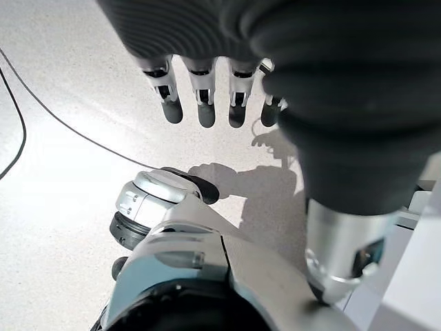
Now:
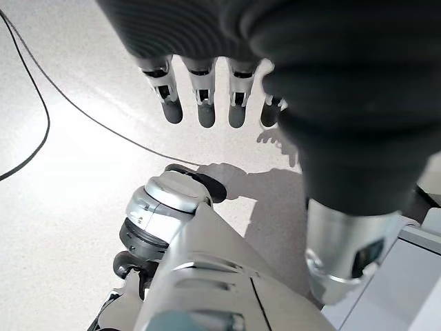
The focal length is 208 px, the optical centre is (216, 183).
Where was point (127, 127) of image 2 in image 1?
[116, 135]
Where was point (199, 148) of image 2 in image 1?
[189, 151]
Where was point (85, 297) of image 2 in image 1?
[83, 309]
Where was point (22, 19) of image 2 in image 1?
[6, 35]
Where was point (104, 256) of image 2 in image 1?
[101, 265]
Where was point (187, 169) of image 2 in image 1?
[178, 171]
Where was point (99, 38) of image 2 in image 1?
[84, 50]
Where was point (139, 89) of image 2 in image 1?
[126, 97]
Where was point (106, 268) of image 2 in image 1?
[104, 277]
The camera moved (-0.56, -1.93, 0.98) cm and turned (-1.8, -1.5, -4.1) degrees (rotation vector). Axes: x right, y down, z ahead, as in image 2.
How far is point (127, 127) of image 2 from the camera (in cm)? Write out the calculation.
Match in image 1: (116, 135)
Lens distortion: small
Without the rotation = (116, 135) rotated by (1.8, 1.5, 4.1) degrees = (126, 122)
Disparity in y = 122 - 127 = -5 px, too small to triangulate
Estimated depth ≈ 58.2 cm
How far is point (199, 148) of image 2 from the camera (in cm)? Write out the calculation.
Match in image 1: (189, 151)
Lens distortion: small
Without the rotation = (189, 151) rotated by (1.8, 1.5, 4.1) degrees = (197, 143)
Disparity in y = 143 - 148 = -5 px, too small to triangulate
Estimated depth ≈ 64.6 cm
